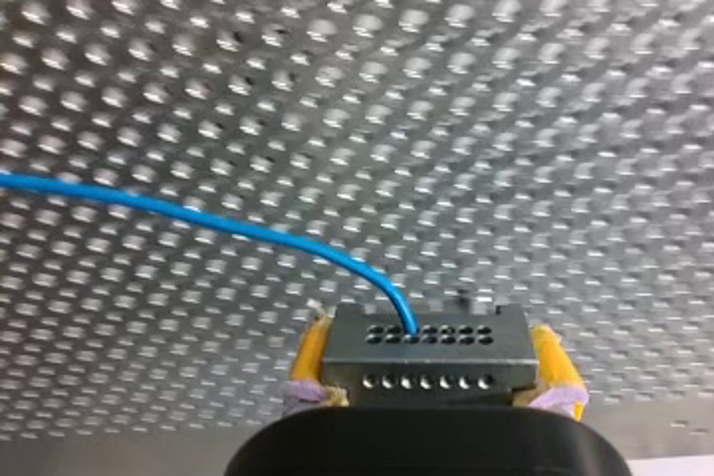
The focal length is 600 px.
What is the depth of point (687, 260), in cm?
33.0
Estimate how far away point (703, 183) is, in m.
0.30
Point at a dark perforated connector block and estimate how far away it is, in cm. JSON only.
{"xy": [457, 363], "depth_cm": 11.8}
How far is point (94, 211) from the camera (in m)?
0.31
